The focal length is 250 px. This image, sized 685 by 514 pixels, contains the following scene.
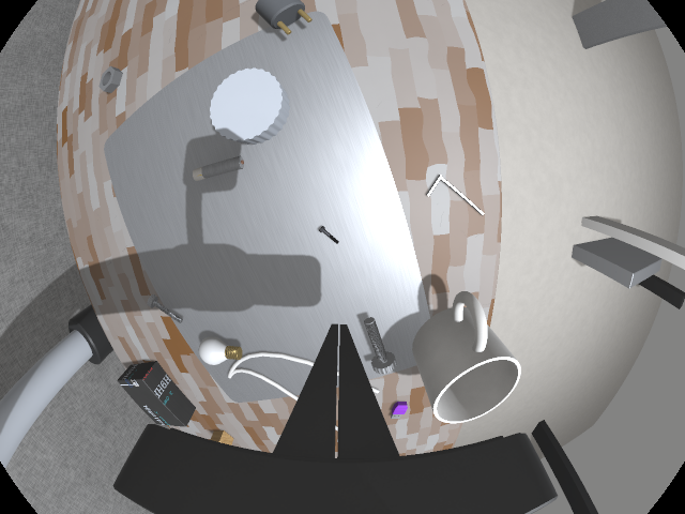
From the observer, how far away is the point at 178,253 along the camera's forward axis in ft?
0.654

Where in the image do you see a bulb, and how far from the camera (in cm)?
(217, 350), 20.8 cm

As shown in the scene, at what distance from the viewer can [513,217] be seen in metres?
1.009

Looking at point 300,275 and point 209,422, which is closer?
point 300,275

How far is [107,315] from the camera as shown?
227 mm

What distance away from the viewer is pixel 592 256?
0.892 meters

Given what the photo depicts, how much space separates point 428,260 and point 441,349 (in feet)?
0.248

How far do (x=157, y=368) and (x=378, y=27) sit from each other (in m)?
0.446

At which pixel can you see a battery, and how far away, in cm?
(218, 168), 16.7 cm

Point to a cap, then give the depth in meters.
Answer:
(249, 106), 0.140 meters

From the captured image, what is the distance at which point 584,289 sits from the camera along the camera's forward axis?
1157mm

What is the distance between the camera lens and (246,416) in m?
0.275

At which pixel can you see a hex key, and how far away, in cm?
[455, 190], 18.1 cm

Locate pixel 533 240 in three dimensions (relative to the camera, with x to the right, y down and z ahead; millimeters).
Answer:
(1015, -88, 1045)

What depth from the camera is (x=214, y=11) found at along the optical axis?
12.5cm

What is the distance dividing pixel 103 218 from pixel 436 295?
1.202 ft

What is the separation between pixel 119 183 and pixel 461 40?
1.162ft

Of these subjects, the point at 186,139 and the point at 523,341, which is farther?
the point at 523,341

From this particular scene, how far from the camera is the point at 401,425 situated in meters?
0.281

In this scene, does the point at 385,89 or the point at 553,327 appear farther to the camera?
the point at 553,327

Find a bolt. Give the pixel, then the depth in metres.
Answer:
(329, 235), 0.192 metres

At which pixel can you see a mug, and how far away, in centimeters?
(458,354), 16.4 centimeters

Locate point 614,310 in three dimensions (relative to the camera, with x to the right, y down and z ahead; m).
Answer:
(2.521, 0.490, 1.248)
